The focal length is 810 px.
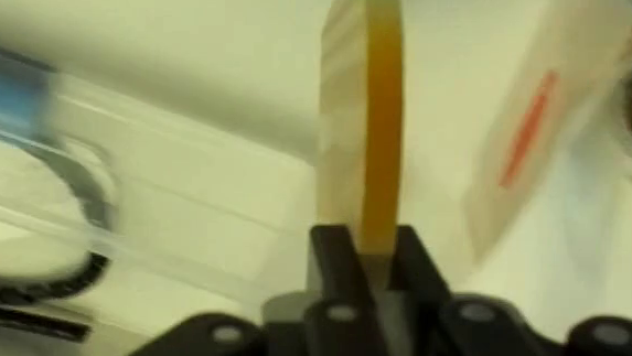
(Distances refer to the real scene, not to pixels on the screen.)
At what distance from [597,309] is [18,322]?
28.2 centimetres

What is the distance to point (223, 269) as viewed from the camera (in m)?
0.422

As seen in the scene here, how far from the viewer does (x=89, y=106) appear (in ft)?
1.179

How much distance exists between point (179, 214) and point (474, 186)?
0.141 m

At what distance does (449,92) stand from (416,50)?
0.025 metres

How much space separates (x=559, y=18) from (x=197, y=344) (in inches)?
9.33

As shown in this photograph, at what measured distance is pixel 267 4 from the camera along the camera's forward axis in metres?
0.328

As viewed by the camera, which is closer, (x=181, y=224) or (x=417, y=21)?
(x=417, y=21)

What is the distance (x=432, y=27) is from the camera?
13.12 inches

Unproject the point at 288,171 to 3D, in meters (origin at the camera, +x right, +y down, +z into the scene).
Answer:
(-0.014, -0.003, 0.380)

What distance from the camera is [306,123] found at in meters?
0.363

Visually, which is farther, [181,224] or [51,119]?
[181,224]

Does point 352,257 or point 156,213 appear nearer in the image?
point 352,257

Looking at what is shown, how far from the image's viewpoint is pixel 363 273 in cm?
14.7

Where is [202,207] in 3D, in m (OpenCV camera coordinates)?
(-0.056, 0.015, 0.395)

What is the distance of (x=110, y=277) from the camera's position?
0.422 metres

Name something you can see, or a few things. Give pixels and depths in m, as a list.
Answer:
- block (361, 117): 0.157 m

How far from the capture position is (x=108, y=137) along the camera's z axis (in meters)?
0.371
